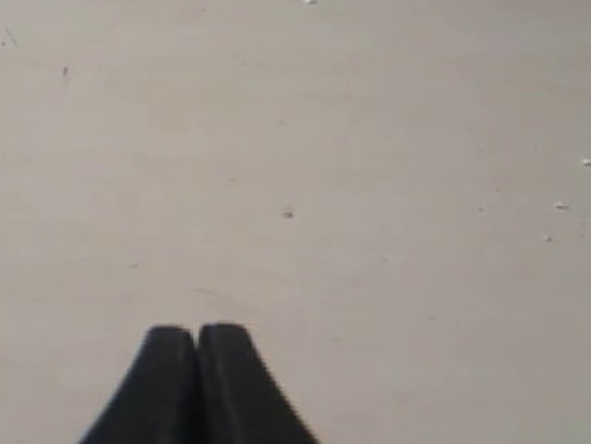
Operator: Which sits further from the lens, the spot at (504, 395) or the spot at (437, 48)?
Robot: the spot at (437, 48)
Operator: What's the distance to the spot at (260, 102) from the camera position?
Robot: 497 millimetres
Operator: Which is the more faraway one, the spot at (522, 345) or the spot at (89, 75)?
Robot: the spot at (89, 75)
Operator: For this photo, is the spot at (481, 64) or the spot at (176, 231) closer to the camera?
Robot: the spot at (176, 231)
